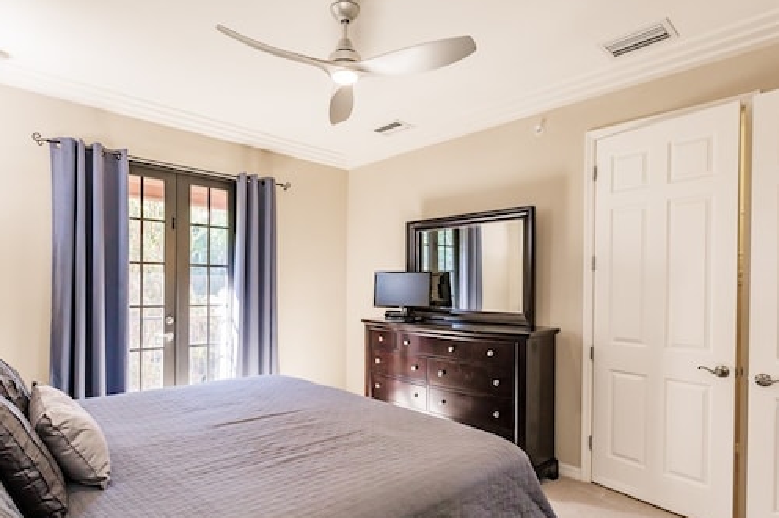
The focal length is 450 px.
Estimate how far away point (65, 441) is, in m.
1.429
